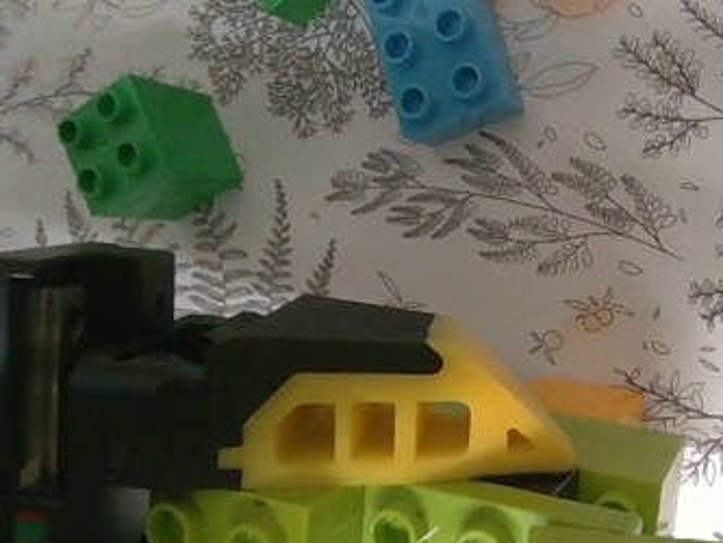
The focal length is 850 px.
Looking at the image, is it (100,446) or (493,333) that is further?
(493,333)

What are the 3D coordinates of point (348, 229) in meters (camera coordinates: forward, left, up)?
(0.271, 0.003, 0.013)

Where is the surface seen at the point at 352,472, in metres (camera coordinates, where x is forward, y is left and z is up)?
(0.144, 0.001, -0.034)

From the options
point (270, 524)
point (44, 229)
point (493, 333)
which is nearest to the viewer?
point (270, 524)

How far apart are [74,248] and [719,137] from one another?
16.1 cm

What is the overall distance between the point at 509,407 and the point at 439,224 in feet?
0.374

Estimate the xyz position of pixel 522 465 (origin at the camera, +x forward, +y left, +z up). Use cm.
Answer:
(15.2, -2.9, -3.6)

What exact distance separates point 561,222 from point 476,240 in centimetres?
2.6

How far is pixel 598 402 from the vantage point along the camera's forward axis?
0.759 feet

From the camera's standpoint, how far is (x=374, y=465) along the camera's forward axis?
14.5 centimetres

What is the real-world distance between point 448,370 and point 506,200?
111mm

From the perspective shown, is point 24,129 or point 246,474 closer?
point 246,474

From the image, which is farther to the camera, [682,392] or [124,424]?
[682,392]

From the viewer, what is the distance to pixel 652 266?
0.745 feet

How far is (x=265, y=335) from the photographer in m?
0.139

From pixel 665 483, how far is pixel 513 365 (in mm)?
90

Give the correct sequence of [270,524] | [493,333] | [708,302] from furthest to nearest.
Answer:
[493,333] > [708,302] > [270,524]

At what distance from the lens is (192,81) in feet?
0.976

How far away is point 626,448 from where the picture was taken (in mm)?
172

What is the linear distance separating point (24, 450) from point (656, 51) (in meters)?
0.181

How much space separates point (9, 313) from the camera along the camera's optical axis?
0.139 m

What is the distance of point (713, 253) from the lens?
0.220 meters

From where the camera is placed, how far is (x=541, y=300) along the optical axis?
0.794ft
